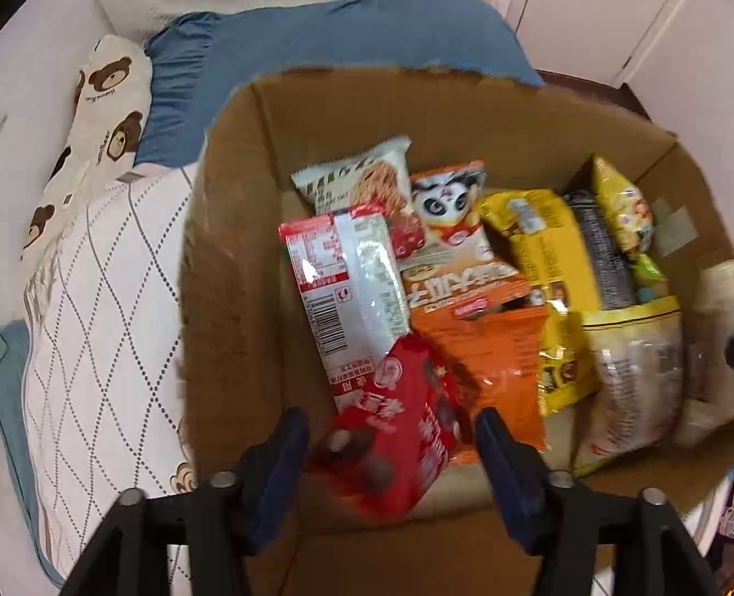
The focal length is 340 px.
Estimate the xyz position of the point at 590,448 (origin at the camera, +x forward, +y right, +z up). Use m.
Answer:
(0.177, 0.152, -0.101)

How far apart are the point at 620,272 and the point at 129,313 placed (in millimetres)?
393

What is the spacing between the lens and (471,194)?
21.4 centimetres

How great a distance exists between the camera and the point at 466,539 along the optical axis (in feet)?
0.468

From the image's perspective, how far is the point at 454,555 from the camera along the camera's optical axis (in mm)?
128

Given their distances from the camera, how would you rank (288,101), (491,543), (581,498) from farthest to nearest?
(288,101) → (491,543) → (581,498)

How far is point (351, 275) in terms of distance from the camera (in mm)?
190

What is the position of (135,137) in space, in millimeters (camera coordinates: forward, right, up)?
(754, -698, 492)

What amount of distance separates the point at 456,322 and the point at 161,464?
0.247 meters

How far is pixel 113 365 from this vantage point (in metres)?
0.225

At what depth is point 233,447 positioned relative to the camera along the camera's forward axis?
121 mm

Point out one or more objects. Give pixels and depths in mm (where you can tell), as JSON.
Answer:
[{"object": "bear-print pillow", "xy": [95, 132]}, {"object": "red chocolate packet", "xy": [393, 433]}, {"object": "diamond-patterned tablecloth", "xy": [101, 335], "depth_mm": 232}, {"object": "open cardboard box", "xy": [233, 258], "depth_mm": 155}, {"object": "red-and-white pack", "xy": [349, 280], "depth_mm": 190}, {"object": "pale packet", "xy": [728, 301]}]

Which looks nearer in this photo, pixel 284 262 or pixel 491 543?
pixel 491 543

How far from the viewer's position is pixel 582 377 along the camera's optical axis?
0.195 m

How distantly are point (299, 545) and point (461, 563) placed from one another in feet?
0.316

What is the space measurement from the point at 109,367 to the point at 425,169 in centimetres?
30.6

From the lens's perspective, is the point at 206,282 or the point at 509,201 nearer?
the point at 206,282

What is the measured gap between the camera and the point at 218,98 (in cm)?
79.3
